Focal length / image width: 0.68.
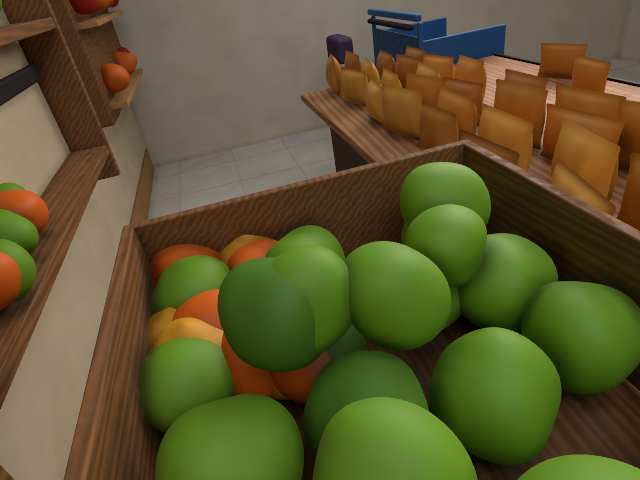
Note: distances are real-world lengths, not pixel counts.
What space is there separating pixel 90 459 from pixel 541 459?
75.1 centimetres

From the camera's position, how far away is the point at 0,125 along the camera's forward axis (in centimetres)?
175.4

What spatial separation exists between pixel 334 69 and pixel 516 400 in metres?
2.720

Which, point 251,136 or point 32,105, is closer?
point 32,105

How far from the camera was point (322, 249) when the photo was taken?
778mm

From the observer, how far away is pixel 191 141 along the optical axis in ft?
16.361

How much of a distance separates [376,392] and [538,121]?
158.7 centimetres

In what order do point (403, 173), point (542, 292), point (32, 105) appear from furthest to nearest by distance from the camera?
point (32, 105)
point (403, 173)
point (542, 292)

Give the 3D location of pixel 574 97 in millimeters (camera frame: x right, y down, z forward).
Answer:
(1034, -579, 1785)

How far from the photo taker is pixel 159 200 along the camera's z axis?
4209 millimetres

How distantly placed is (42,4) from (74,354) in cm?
166.4

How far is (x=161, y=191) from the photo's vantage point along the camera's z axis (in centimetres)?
439.0

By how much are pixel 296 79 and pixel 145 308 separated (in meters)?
4.401

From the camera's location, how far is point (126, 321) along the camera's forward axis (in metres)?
0.876

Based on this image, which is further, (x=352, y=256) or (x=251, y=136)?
(x=251, y=136)

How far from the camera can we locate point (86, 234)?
2361mm

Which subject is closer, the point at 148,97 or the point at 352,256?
the point at 352,256

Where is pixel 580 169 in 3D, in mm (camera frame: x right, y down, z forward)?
(795, -215, 1342)

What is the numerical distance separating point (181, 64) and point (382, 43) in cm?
211.5

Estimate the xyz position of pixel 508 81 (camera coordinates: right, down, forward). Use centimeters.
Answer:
(83.1, -69.8, 193.7)

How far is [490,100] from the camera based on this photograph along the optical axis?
253.9 cm

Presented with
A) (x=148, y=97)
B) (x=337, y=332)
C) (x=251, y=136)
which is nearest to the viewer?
(x=337, y=332)

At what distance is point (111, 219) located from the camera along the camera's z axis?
9.454ft
